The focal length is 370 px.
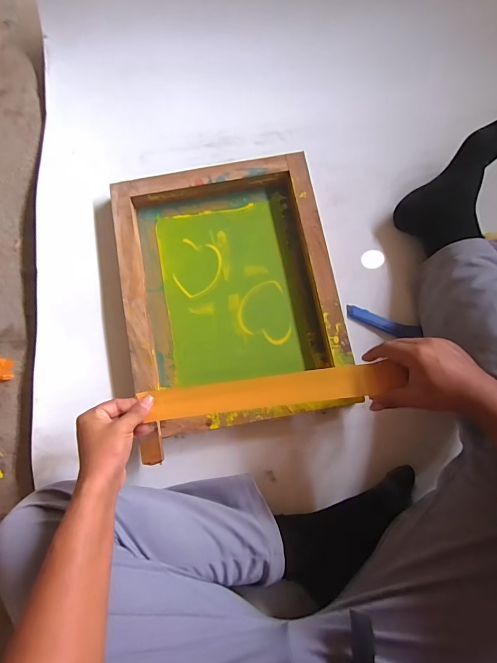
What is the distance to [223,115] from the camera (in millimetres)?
797

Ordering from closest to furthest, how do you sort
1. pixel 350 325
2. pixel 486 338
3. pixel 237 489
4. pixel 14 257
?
pixel 486 338 → pixel 237 489 → pixel 350 325 → pixel 14 257

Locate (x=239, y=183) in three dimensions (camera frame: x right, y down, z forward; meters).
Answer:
(-0.018, -0.280, 0.696)

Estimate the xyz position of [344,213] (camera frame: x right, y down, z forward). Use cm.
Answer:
(18.7, -22.9, 71.8)

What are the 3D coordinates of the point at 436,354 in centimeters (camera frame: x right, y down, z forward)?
(23.0, 2.8, 45.6)

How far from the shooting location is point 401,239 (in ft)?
2.247

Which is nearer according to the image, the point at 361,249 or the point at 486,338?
the point at 486,338

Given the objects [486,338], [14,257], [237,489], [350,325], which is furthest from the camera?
[14,257]

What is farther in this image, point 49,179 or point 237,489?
point 49,179

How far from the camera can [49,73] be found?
77.7 cm

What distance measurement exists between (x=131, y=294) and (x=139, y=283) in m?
0.026

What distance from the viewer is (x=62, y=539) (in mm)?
389

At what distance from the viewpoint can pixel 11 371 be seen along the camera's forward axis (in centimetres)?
66.9

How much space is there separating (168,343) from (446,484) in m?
0.484

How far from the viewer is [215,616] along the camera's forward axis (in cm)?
47.5

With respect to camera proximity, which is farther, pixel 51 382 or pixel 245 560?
pixel 51 382

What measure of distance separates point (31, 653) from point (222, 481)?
1.057ft

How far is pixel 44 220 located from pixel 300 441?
0.629 meters

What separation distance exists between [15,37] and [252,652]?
1236mm

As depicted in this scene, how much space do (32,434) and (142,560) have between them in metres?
0.287

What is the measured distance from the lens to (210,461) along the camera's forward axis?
0.643 meters

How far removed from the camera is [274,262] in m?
0.695

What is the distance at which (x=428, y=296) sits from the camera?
0.624 m
